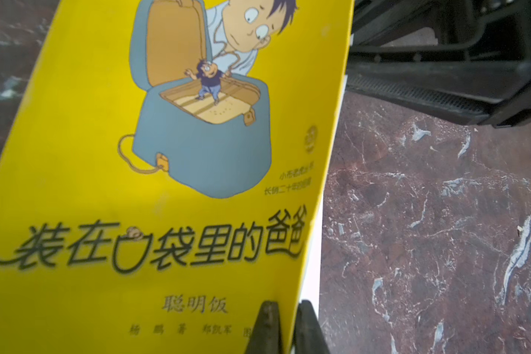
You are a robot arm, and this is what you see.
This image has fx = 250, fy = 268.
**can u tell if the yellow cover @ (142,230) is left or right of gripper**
My answer: left.

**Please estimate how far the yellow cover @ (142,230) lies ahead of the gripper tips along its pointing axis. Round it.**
Looks like 2 cm.

